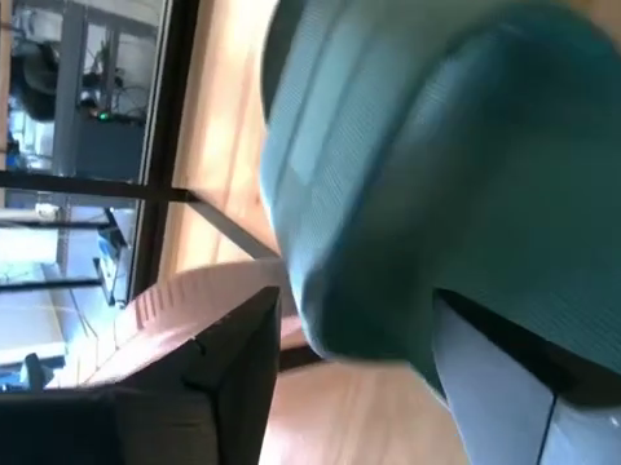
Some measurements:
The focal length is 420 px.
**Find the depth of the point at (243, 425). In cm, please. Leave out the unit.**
7.1

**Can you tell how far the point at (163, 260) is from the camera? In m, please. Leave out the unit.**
0.376

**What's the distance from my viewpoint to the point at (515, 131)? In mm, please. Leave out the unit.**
104

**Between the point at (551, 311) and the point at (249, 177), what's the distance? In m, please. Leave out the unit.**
0.200

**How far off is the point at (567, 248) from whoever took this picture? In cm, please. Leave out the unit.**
9.6

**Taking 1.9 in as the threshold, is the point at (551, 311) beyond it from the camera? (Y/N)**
Y

